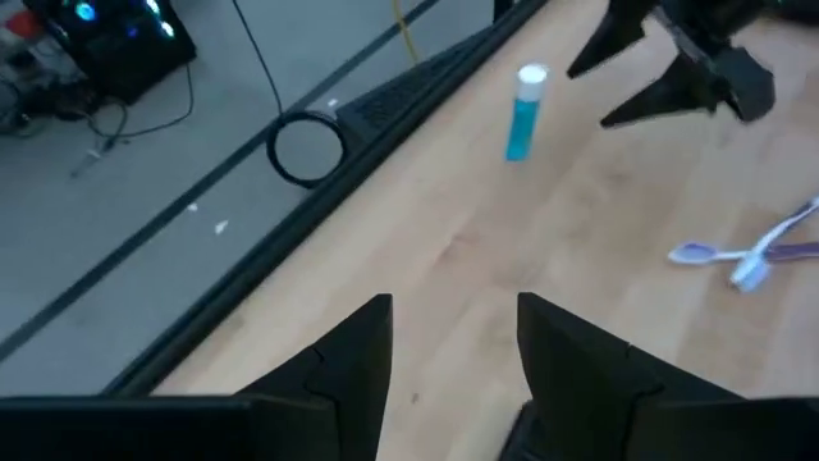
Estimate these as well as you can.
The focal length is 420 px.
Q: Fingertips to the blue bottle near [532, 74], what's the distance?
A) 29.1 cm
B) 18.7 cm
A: A
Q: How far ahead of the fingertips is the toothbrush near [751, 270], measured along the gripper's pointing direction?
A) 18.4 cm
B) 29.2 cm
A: A
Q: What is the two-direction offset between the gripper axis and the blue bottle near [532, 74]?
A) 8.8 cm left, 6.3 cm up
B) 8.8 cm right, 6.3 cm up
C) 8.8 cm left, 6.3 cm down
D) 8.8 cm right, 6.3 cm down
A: B
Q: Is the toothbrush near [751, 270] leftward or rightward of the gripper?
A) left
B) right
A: B
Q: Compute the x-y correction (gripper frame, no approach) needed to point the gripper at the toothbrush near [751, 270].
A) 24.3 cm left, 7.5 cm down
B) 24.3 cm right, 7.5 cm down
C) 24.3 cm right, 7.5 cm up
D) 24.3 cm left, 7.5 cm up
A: B
